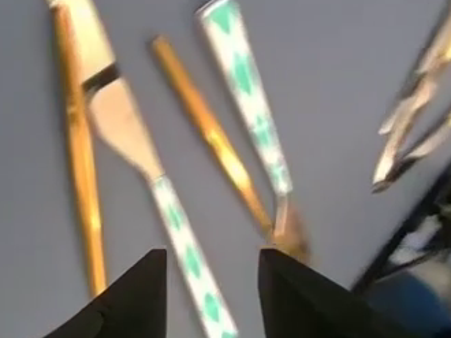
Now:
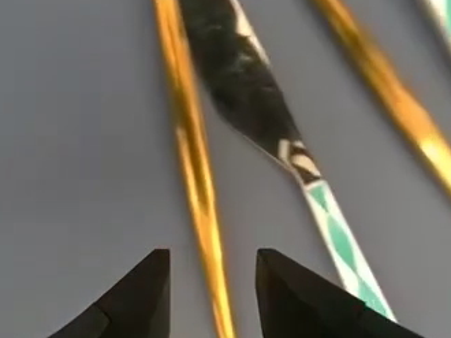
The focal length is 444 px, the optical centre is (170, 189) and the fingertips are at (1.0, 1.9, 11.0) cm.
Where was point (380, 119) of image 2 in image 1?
[199, 140]
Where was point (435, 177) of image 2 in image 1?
[223, 172]
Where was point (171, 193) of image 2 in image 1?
[59, 184]
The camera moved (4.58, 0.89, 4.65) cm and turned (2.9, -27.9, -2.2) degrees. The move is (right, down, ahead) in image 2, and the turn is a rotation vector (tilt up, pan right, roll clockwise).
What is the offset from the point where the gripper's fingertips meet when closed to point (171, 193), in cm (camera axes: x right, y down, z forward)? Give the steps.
Match in image 1: (59, 184)
Lens distortion: small
With the camera's turn undone = (59, 184) rotated by (-2.9, 27.9, 2.2) degrees = (279, 207)
Disparity in x = 279 - 171 = 108 px
Pixels from centre = 279 - 170 = 109 px
Depth = (focal length * move right - pixels from centre * move ahead) / disparity = (444 * 4.58 - 109 * 4.65) / 108 = (2033.52 - 506.85) / 108 = 1526.67 / 108 = 14.1 cm
Right of the camera = (x - centre x) * depth / focal length = (171 - 170) * 14.1 / 444 = 0.0 cm
Down from the camera = (y - centre y) * depth / focal length = (193 - 189) * 14.1 / 444 = 0.1 cm
Offset = (right, down, depth) - fingertips = (0.0, 0.1, 14.1) - (1.0, 1.9, 11.0) = (-1.0, -1.8, 3.1) cm
Between the fingers? no
